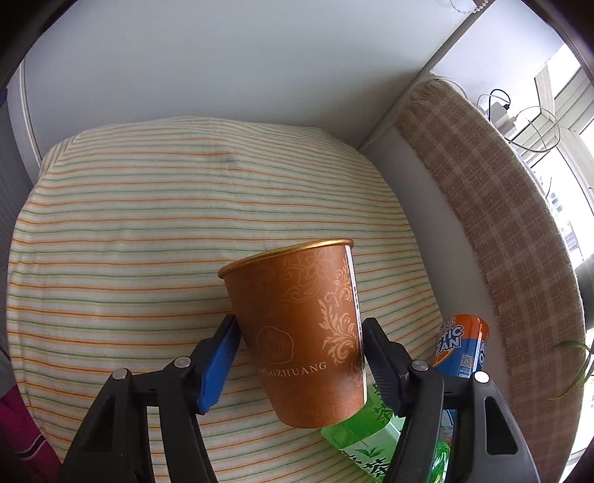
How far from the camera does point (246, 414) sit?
0.120 m

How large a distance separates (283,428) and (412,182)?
0.370 m

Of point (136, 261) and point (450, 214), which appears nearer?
point (136, 261)

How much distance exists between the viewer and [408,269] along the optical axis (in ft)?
0.823

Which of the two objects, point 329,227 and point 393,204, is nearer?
point 329,227

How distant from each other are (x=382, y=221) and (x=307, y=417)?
0.237 metres

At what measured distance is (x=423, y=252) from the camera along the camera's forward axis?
32.1 centimetres

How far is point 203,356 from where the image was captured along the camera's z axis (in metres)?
0.078

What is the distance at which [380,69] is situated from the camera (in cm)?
26.7

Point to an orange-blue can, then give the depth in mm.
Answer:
(460,345), 161 mm

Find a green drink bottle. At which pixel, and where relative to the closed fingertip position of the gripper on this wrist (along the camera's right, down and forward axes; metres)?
(371, 438), offset (0.041, 0.067, -0.034)

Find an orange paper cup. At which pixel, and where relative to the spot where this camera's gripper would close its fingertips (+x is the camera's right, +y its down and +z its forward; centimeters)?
(300, 334), offset (0.0, -0.6, -4.3)

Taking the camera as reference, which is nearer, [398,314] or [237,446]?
[237,446]

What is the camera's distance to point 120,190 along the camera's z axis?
137mm

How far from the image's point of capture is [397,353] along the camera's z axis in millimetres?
80

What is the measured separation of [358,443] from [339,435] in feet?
0.043

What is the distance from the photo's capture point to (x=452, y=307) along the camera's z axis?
27.6cm

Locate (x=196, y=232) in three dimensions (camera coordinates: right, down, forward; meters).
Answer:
(-0.075, -0.018, 0.157)

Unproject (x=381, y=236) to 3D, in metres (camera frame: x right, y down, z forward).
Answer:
(0.095, -0.023, 0.251)

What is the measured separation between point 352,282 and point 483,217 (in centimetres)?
26.6
